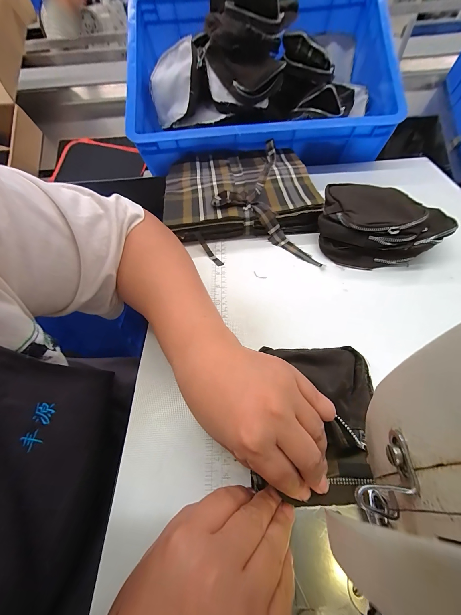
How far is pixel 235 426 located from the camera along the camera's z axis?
0.157 meters

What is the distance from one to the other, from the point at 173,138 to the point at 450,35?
0.999m

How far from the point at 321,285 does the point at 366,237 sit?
0.295ft

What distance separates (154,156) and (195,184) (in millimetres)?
154

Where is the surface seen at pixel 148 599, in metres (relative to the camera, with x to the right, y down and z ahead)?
(-0.038, 0.136, 0.108)

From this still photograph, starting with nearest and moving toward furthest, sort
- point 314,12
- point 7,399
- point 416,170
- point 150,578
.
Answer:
point 150,578
point 7,399
point 416,170
point 314,12

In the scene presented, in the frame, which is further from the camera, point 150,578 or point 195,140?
point 195,140

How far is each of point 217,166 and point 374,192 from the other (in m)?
0.281

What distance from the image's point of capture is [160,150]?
504 millimetres

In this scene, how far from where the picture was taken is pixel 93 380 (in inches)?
10.31

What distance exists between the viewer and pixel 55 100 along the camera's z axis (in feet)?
2.675

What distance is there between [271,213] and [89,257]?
25.6cm

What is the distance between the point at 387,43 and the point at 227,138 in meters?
0.389

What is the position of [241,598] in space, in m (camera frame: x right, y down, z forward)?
(0.006, 0.136, 0.106)

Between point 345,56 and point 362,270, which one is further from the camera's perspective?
point 345,56

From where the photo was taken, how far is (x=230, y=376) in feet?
0.582

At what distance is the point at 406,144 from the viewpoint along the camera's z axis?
2.419 feet

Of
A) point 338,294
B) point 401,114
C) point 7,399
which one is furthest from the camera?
point 401,114

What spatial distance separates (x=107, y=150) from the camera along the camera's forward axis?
2.366 ft

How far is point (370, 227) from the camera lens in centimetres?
32.7

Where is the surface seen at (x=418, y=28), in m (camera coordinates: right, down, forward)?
(0.557, -0.817, 0.741)

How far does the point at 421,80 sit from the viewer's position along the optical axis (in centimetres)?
71.2

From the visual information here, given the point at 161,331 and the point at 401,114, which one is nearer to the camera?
the point at 161,331
